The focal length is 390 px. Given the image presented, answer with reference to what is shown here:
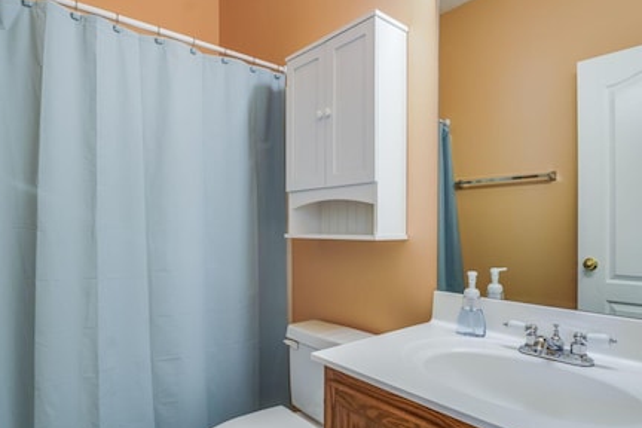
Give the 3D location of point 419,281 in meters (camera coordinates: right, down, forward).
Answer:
(0.34, 0.24, 1.36)

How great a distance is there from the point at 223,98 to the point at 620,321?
1.54 meters

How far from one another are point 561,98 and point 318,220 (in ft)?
3.05

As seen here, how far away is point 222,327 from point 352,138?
37.3 inches

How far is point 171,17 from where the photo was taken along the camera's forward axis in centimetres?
220

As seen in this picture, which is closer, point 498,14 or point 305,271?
point 498,14

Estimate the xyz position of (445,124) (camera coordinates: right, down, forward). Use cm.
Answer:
(41, -30, 136)

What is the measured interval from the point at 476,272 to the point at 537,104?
52 cm

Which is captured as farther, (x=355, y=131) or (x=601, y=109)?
(x=355, y=131)

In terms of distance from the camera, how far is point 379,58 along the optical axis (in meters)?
1.30

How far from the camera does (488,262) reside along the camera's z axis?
49.3 inches

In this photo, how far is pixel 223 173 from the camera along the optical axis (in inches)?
65.8

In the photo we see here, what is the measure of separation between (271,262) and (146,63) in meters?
0.95

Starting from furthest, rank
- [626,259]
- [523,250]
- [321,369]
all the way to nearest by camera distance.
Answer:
[321,369] > [523,250] > [626,259]

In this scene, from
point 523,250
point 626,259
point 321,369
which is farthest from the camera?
point 321,369

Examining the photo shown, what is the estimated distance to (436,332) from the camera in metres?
1.21

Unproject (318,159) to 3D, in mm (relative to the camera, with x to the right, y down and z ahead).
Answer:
(-10, -194, 1465)

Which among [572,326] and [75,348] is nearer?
[572,326]

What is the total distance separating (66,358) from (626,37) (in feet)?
6.03

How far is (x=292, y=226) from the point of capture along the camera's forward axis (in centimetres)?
162

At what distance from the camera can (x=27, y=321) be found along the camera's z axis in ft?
4.05

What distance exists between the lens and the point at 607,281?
3.34ft

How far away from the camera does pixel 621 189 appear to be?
1008 millimetres
